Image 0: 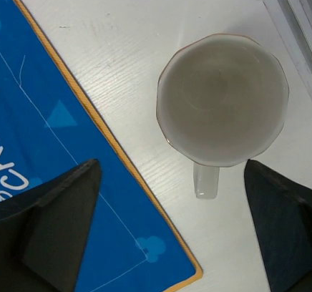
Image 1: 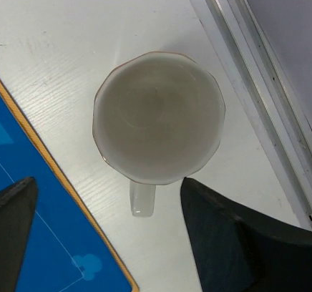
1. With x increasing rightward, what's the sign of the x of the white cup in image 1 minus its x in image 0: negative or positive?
negative
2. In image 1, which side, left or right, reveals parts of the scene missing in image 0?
right
